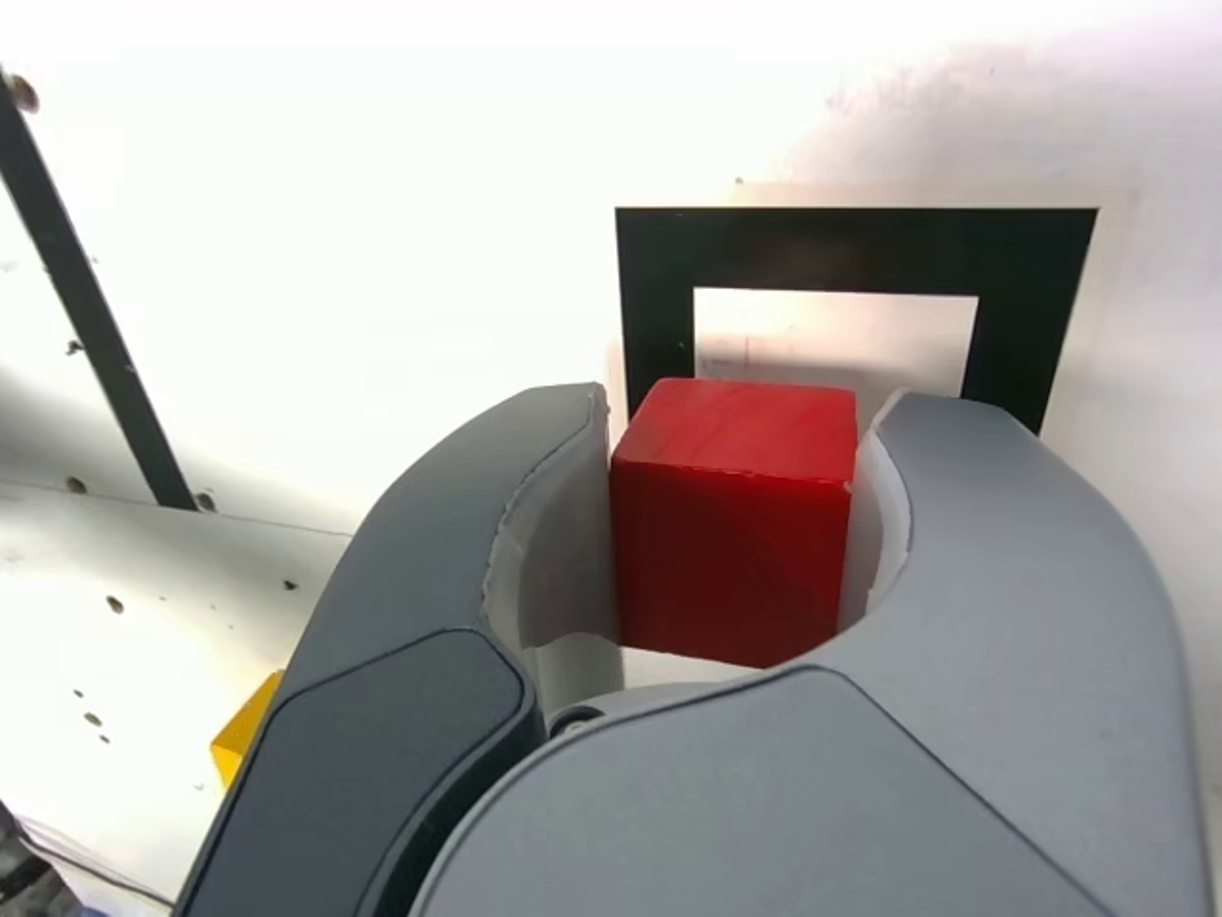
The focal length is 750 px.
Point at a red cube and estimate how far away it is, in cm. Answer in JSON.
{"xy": [732, 472], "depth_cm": 11.6}
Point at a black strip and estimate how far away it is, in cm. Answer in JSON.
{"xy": [31, 190], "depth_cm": 22.0}
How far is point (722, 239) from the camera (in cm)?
16.7
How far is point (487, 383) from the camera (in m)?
0.207
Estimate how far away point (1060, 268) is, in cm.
15.0
